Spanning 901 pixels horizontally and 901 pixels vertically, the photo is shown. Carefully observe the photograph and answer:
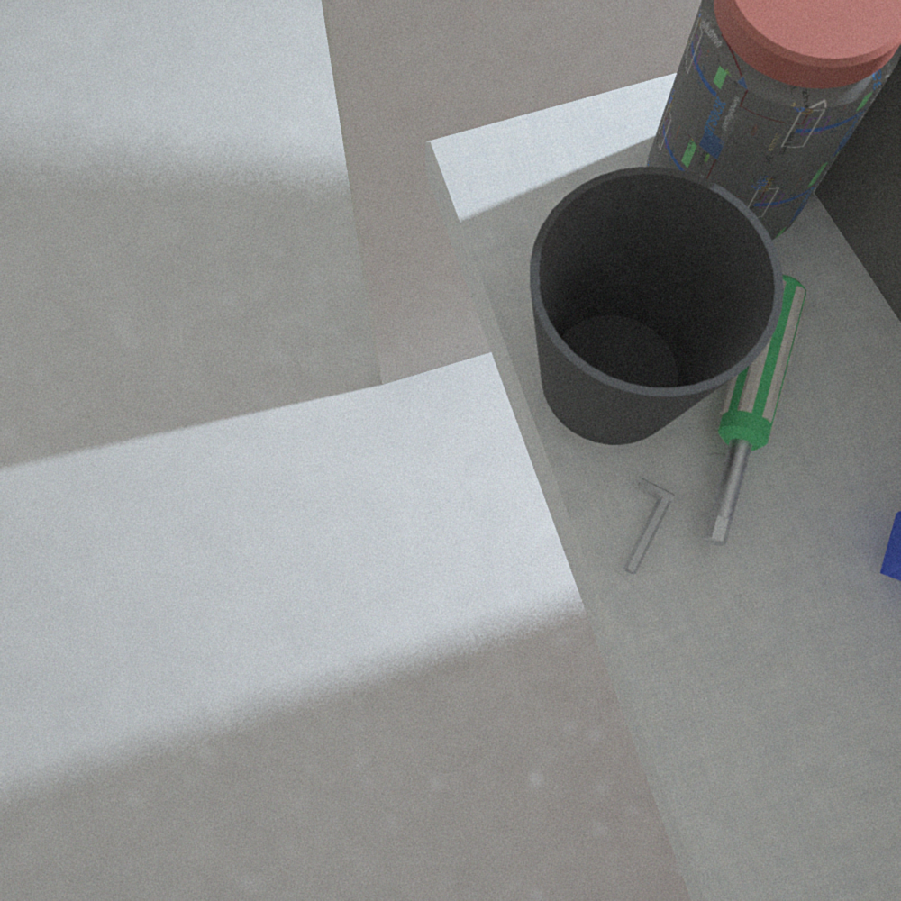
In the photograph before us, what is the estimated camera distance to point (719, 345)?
0.393 m

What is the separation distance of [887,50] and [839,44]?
17 mm

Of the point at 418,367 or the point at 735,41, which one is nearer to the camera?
the point at 735,41

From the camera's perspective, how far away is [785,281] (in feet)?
1.415

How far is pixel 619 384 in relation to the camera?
1.110 ft

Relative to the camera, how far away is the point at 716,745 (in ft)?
1.296

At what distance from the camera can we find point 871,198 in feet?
1.417

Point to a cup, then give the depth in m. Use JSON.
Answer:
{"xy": [648, 299], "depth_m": 0.428}

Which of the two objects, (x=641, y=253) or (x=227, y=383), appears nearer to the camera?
(x=641, y=253)

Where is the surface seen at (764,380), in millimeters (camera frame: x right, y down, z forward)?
(129, -29, 418)

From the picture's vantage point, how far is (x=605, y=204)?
37.4cm

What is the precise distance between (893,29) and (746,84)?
1.93 inches

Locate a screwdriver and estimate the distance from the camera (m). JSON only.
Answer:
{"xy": [754, 409], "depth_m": 0.414}

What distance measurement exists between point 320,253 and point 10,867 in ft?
2.475

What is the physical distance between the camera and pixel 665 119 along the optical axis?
42.4cm

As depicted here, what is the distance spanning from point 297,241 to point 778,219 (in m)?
0.896

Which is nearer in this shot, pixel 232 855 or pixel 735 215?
pixel 735 215

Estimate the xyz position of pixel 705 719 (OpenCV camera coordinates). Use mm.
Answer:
(99, 105, 398)

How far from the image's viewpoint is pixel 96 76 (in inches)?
52.00
